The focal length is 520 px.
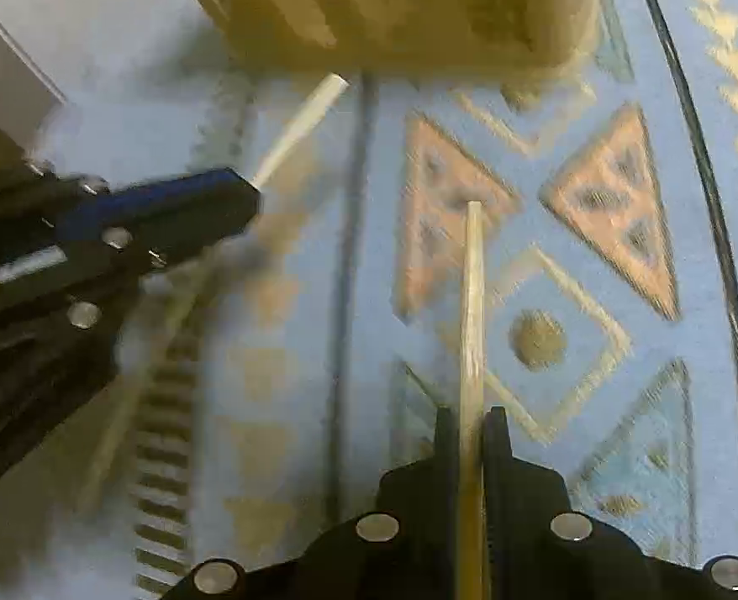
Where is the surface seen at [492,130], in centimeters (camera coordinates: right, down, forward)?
(4.5, -6.5, 18.6)

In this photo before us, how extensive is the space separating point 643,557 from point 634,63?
0.623ft

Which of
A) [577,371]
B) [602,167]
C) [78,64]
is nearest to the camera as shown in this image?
[577,371]

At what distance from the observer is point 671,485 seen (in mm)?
122

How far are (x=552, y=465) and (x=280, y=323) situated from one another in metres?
0.106

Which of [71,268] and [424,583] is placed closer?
[424,583]

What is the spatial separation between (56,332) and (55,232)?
3.6 centimetres

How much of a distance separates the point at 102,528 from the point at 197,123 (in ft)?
0.660

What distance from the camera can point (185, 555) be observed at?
6.64 inches

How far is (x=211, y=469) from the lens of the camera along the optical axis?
17.7 cm

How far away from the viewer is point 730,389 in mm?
124

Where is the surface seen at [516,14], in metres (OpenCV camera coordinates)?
(0.049, -0.103, 0.161)

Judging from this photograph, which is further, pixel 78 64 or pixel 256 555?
pixel 78 64

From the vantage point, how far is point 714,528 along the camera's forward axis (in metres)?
0.112

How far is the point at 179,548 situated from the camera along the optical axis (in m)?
0.171

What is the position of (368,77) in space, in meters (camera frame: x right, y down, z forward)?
(-0.003, -0.100, 0.220)

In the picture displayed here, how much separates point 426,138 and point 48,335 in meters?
0.151

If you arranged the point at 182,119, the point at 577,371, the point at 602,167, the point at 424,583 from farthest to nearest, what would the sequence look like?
the point at 182,119 > the point at 602,167 > the point at 577,371 > the point at 424,583

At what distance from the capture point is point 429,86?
205 millimetres

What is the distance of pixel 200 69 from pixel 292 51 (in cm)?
8.4

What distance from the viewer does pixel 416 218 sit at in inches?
7.21

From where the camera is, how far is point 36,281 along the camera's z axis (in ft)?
0.338

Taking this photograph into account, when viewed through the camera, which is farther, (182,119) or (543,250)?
(182,119)
